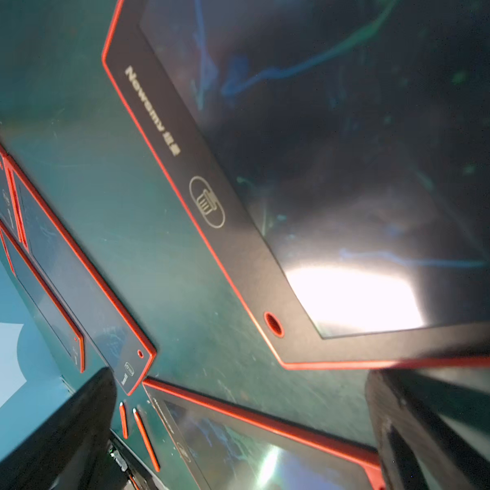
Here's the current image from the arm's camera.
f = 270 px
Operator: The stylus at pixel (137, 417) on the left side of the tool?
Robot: Yep
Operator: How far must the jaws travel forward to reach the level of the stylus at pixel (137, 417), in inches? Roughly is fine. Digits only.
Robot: 5
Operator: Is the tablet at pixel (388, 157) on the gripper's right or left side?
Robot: right
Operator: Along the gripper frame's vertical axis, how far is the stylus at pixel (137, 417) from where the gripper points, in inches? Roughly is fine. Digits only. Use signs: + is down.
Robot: 9
